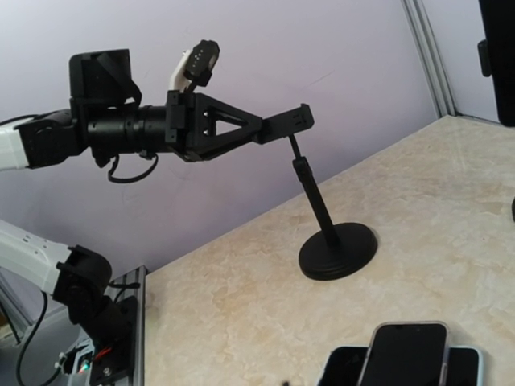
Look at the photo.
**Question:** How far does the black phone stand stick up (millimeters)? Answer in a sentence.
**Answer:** I'd say 142 mm.

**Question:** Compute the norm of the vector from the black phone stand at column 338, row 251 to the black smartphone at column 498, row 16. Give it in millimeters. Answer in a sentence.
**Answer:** It's about 342 mm.

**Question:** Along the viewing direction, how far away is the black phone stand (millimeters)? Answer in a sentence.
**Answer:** The depth is 544 mm.

